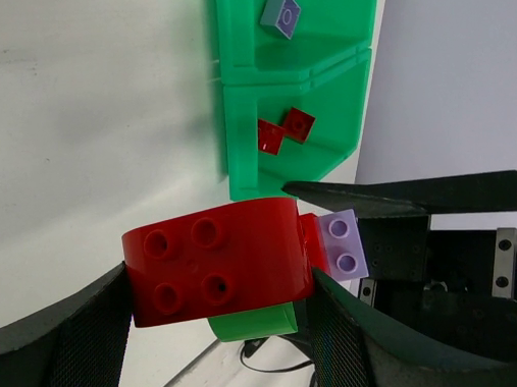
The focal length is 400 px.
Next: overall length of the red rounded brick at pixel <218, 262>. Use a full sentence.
End to end, the red rounded brick at pixel <218, 262> spans about 5.6cm.

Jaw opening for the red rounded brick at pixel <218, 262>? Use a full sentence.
The span of the red rounded brick at pixel <218, 262> from edge to edge is 3.1cm.

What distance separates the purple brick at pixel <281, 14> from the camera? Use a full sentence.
The distance from the camera to the purple brick at pixel <281, 14> is 37.3cm.

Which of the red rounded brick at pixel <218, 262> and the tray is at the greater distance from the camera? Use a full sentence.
Of the two, the red rounded brick at pixel <218, 262> and the tray, the farther is the tray.

